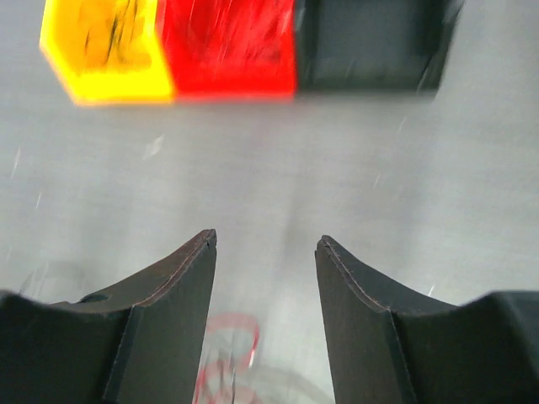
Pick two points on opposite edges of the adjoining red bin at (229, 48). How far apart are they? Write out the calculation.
Real size: about 12.1 cm
Edge pixels: (164, 49), (294, 48)
Size in pixels = sqrt((294 - 164)^2 + (49 - 48)^2) = 130 px
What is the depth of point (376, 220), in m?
0.300
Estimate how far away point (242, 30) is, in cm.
34.4
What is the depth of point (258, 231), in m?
0.322
